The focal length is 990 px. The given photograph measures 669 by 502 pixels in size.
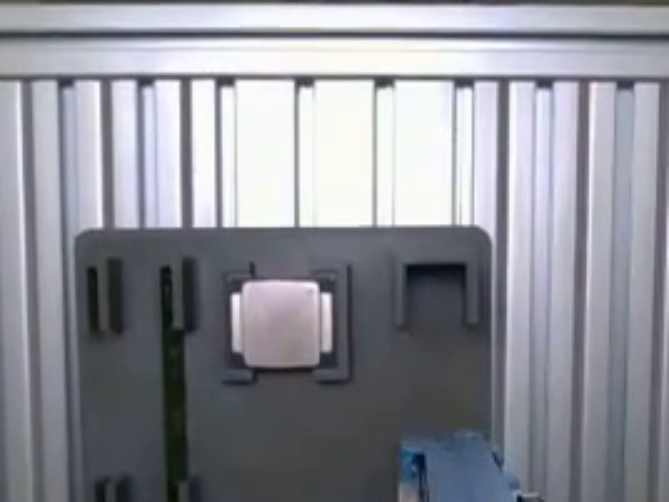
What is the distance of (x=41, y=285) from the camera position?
1.659 ft

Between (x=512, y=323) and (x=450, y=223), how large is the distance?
0.06m

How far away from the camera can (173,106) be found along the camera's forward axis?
1.655 feet

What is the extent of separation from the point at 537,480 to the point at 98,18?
1.030 ft

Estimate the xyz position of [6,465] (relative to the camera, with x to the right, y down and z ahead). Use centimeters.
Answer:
(-16.7, 11.0, 50.3)

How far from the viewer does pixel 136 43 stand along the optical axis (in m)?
0.51

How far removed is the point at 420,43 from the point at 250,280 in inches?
5.61

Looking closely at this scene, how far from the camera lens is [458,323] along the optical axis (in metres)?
0.48

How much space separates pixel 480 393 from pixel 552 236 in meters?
0.09

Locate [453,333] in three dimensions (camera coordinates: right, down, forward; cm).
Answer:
(5.9, 4.1, 48.3)

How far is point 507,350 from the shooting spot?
1.592 feet

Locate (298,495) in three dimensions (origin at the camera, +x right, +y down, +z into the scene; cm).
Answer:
(-1.8, 12.3, 48.7)

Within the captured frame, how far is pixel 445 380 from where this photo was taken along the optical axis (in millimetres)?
482

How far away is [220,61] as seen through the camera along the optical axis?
50.3 cm

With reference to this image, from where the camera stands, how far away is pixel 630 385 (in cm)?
47.9

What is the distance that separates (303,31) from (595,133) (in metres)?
0.15

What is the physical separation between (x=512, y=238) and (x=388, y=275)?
64 mm

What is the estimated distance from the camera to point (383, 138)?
0.50 metres
